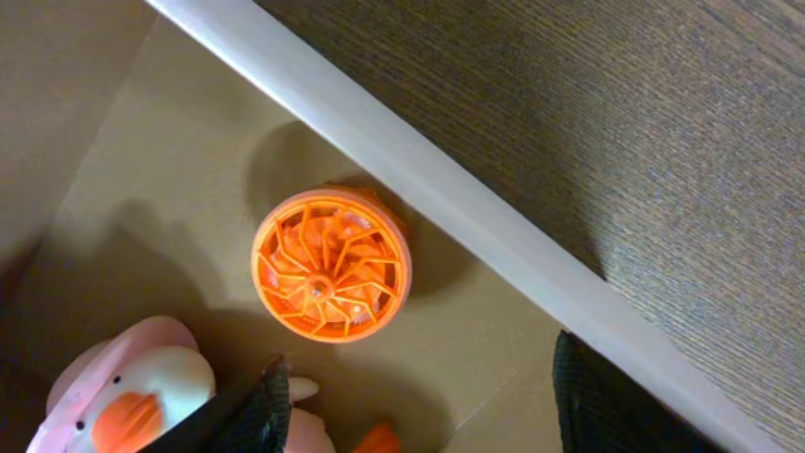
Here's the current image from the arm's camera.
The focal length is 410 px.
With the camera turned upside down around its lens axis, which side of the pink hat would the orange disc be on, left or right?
Left.
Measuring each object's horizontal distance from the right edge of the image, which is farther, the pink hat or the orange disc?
The pink hat.
